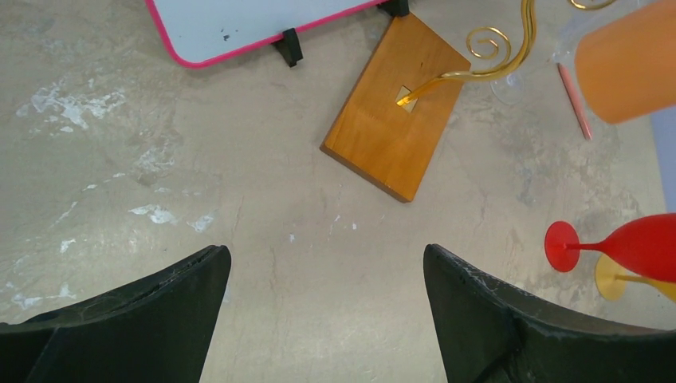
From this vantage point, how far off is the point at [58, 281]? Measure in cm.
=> approx. 27.8 centimetres
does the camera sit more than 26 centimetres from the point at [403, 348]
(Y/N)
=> Y
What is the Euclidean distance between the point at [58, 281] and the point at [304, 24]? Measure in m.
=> approx. 0.323 metres
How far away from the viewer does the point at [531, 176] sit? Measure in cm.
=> approx. 49.5 centimetres
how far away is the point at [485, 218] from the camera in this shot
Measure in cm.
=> approx. 45.4 centimetres
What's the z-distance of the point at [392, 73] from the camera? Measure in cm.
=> approx. 39.9 centimetres
